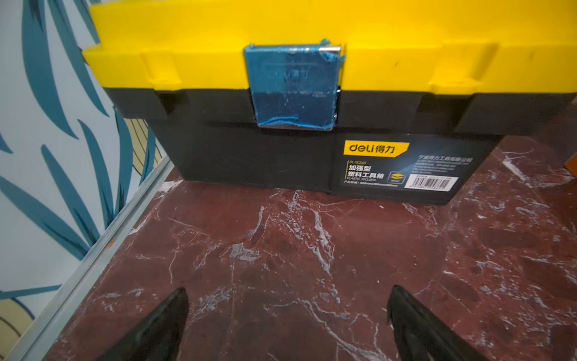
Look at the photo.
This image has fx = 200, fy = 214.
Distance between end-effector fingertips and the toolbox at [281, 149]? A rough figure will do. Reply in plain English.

Distance from the claw tips to the toolbox at [281, 149] is estimated at 13 centimeters.

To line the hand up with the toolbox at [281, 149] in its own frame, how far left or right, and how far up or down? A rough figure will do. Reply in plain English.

In the gripper's own frame, pointing the fingers straight at the toolbox at [281, 149] calls for a shift of 1 centimeter to the left and 2 centimeters up.

